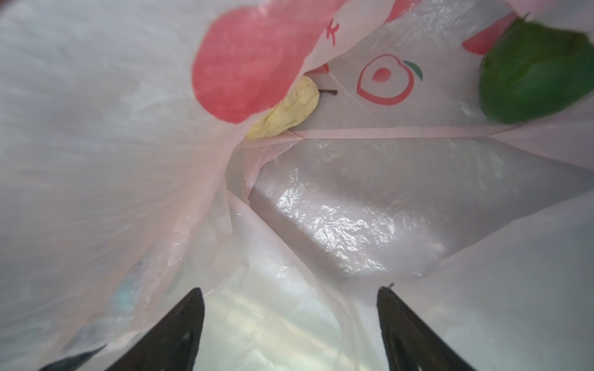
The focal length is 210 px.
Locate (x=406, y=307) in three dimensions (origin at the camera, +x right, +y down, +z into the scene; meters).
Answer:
(0.044, 0.045, 0.078)

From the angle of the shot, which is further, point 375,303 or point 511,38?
point 375,303

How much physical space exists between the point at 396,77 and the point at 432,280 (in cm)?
17.9

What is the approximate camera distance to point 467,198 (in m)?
0.18

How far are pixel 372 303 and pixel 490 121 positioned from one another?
184 millimetres

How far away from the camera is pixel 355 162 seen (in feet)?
0.69

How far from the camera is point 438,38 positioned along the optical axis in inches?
7.33

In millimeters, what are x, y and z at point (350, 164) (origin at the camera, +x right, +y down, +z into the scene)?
(61, -14, 213)

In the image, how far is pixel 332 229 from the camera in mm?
218

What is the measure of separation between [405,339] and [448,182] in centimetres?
15.8

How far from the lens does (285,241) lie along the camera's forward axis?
0.24 metres

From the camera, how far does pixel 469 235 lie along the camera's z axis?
179mm

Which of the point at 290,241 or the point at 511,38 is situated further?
the point at 290,241

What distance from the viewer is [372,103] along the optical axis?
205 millimetres

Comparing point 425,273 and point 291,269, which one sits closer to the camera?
point 425,273

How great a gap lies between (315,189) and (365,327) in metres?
0.14

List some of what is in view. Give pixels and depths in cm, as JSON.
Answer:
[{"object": "smooth green fruit", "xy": [530, 70], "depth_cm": 13.8}, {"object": "lumpy yellow fruit", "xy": [289, 110], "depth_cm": 20.4}]

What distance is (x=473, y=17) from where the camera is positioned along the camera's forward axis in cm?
17.8
